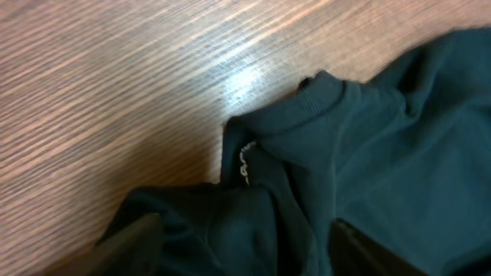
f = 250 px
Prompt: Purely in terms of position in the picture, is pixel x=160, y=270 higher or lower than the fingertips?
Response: Lower.

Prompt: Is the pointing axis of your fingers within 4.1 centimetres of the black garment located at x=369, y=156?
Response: No.

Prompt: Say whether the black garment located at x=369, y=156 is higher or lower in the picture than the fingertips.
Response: Higher.

